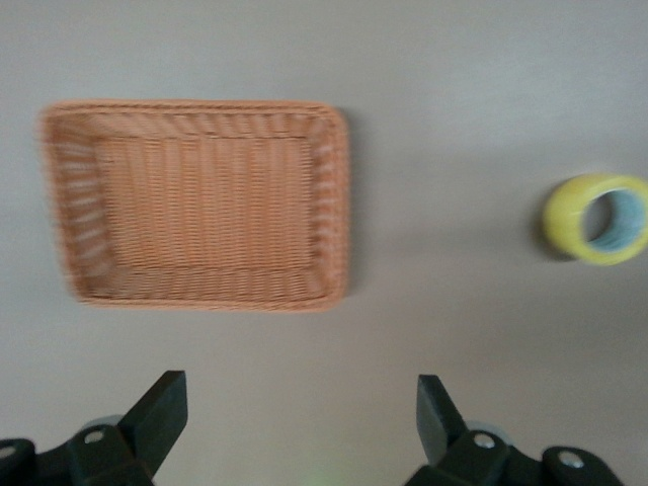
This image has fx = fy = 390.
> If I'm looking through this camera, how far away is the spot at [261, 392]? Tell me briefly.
I'd say 58cm.
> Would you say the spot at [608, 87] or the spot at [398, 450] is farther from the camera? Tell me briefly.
That's the spot at [398, 450].
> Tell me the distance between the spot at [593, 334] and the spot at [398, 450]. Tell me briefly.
About 33cm apart.
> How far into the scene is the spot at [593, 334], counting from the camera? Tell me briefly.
The spot at [593, 334] sits about 56cm away.
